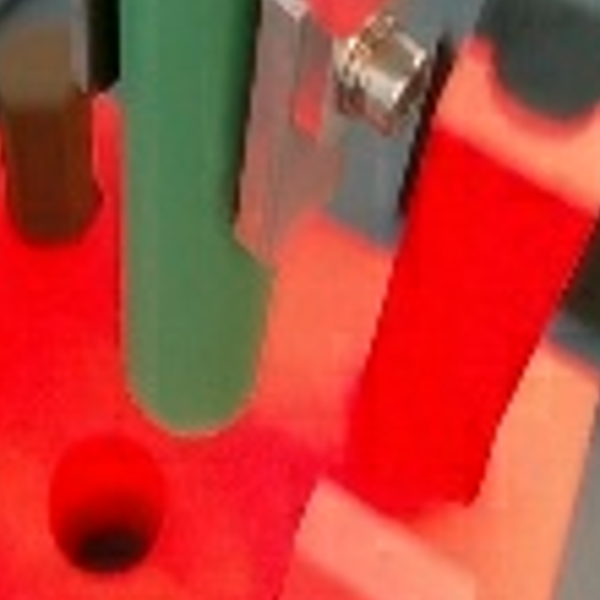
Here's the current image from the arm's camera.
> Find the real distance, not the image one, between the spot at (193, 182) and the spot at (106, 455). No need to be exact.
I'd say 6in.
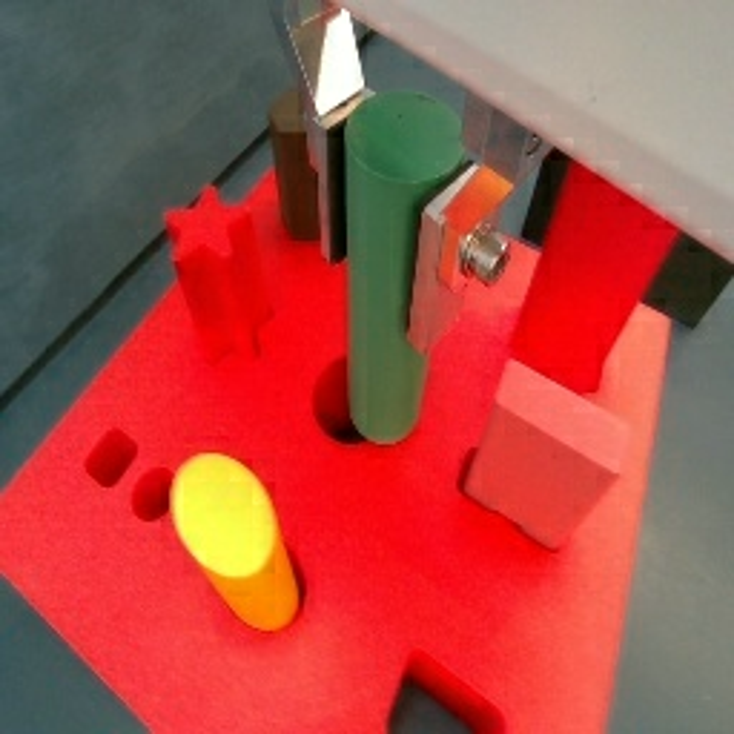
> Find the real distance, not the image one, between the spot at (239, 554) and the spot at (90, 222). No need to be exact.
I'd say 9in.
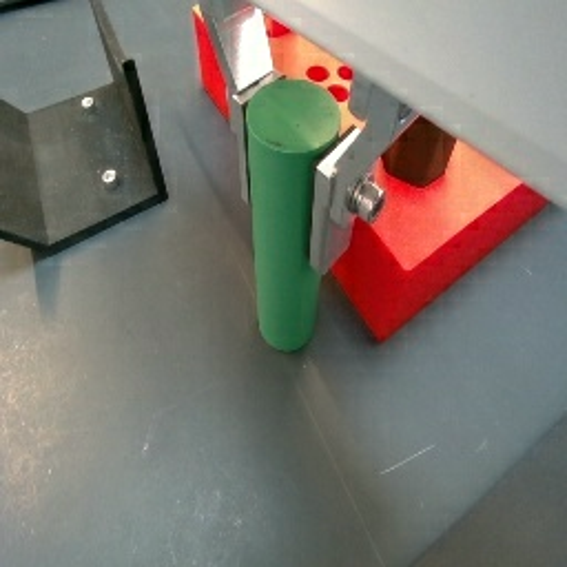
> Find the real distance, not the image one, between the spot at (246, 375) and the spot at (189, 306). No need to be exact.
I'd say 2in.
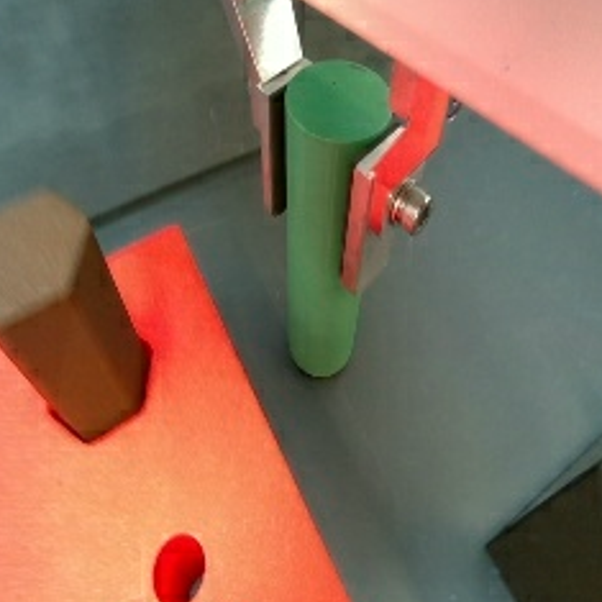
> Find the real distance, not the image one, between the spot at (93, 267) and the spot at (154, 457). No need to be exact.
I'd say 2in.
